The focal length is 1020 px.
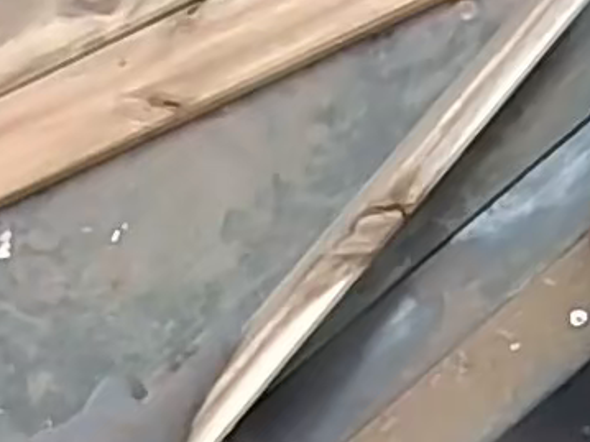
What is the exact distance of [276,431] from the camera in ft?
1.650

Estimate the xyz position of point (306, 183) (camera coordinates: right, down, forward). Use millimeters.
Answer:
(5, -19, 521)

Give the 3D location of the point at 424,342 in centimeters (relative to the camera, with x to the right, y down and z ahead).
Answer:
(6.4, 6.1, 50.8)

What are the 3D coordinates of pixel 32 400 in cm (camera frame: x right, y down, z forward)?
(-13.4, 9.1, 51.0)

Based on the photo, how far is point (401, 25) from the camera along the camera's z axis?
531 mm

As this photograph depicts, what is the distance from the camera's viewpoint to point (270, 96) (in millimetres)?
530

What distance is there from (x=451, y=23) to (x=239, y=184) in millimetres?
136

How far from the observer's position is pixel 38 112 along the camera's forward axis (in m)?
0.515

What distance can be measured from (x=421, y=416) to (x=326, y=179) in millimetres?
128

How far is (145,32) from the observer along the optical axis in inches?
20.44

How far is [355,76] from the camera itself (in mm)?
529

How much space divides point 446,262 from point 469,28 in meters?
0.120

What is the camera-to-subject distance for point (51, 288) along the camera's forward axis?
51.9cm

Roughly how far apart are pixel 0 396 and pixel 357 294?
0.188 metres

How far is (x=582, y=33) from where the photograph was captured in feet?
1.714

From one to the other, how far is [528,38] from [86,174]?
22.8 centimetres

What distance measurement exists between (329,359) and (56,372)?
0.139 m

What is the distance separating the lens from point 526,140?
518 mm
